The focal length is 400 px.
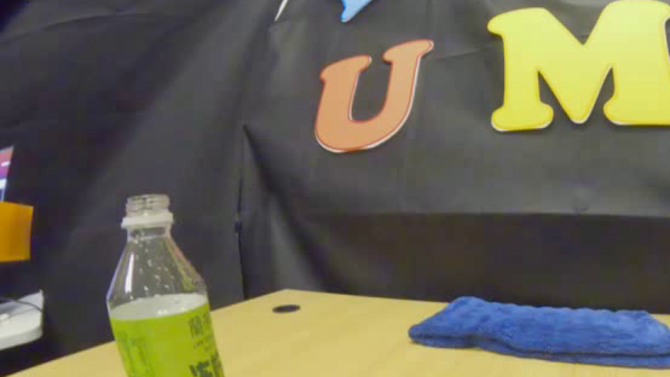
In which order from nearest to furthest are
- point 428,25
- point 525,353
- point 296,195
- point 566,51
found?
point 525,353
point 566,51
point 428,25
point 296,195

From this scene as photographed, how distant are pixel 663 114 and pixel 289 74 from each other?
0.958 meters

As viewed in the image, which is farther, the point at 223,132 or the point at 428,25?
the point at 223,132

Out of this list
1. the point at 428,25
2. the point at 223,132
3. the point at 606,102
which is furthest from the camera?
the point at 223,132

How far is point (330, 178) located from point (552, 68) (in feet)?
1.812

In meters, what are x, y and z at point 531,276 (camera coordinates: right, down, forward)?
(0.332, 0.159, 0.601)

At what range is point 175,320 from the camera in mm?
188

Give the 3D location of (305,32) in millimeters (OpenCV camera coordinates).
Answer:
(-138, -571, 1190)

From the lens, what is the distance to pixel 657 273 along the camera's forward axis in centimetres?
45.3

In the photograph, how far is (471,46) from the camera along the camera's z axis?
76.7 cm

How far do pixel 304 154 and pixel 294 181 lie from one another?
84 millimetres

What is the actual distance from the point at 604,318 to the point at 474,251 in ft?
0.936

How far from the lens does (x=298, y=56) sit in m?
1.167

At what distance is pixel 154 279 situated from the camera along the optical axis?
195mm

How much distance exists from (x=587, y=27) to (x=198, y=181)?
3.300ft

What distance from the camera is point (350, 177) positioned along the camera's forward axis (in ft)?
3.016

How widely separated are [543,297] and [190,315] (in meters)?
0.596

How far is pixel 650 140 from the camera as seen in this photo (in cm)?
48.7

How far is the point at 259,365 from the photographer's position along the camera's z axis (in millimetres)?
448

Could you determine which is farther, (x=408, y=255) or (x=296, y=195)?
(x=296, y=195)

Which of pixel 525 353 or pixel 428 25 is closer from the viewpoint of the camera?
pixel 525 353

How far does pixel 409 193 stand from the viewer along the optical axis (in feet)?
2.610

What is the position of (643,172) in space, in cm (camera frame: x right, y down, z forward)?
(45.5, -6.5, 48.7)
